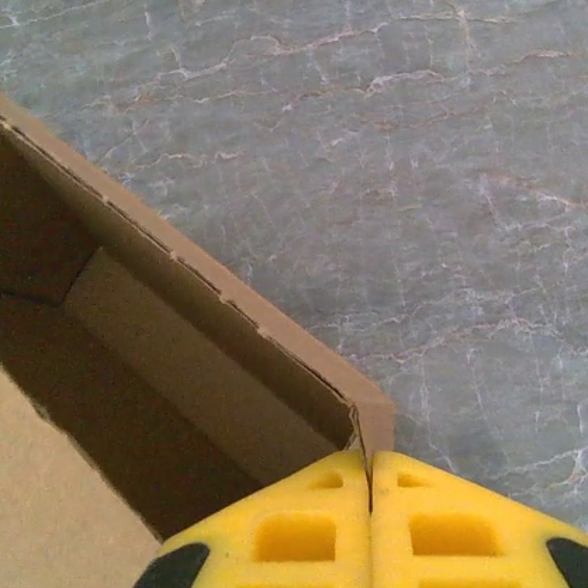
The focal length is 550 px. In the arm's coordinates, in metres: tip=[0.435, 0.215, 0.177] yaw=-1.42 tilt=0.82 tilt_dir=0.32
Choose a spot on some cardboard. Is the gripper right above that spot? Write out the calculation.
Cardboard: at (158, 370)
Going straight down, the gripper lands at: (438, 472)
Gap right in the image ≈ -0.123 m
Gap up in the image ≈ 0.044 m
Image right, in the arm's axes = (cos(yaw), sin(yaw)) = (cos(-1.42), sin(-1.42)) = (0.150, -0.989)
Image up, in the arm's axes = (-sin(yaw), cos(yaw)) = (0.989, 0.150)
Move = gap right · image right + gap up · image up = -0.123 · (0.150, -0.989) + 0.044 · (0.989, 0.150) = (0.025, 0.128) m
New position = tip + move = (0.435, 0.215) + (0.025, 0.128) = (0.460, 0.343) m
Length of the move = √(0.025² + 0.128²) = 0.130 m
Lined up (within 0.02 m)? 0.130 ≥ 0.02, so no
